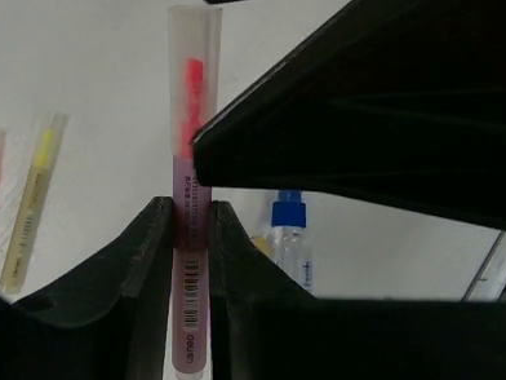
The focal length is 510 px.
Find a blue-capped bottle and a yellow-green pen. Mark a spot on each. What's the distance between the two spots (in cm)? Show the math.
Blue-capped bottle: pixel (288, 219), depth: about 32.1 cm
Yellow-green pen: pixel (13, 274), depth: about 31.2 cm
Offset in the image plane: about 17.5 cm
Depth offset = 32.1 - 31.2 = 0.9 cm
Total distance = sqrt(offset in the image plane^2 + depth offset^2) = sqrt(17.5^2 + 0.9^2) = 17.5 cm
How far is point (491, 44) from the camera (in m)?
0.083
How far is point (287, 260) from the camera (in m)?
0.316
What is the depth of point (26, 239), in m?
0.318
